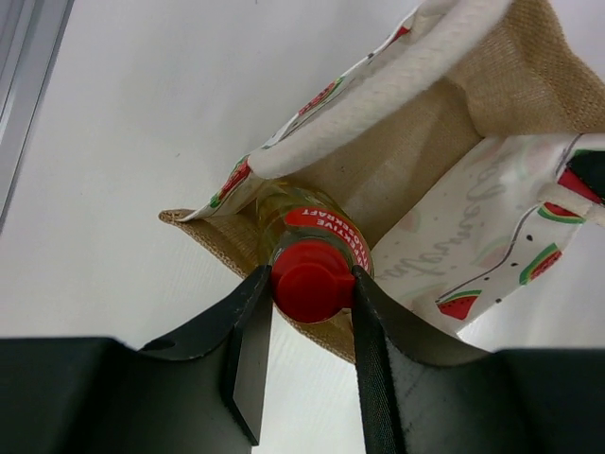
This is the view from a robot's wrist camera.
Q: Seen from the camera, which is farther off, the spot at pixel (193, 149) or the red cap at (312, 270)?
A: the spot at pixel (193, 149)
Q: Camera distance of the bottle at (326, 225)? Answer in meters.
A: 0.167 meters
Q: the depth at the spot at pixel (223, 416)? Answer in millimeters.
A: 70 millimeters
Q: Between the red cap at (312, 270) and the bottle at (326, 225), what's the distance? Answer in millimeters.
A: 44 millimeters
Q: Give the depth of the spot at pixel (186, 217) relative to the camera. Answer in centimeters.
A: 18.3 centimeters
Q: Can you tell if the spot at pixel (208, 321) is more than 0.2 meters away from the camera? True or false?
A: false
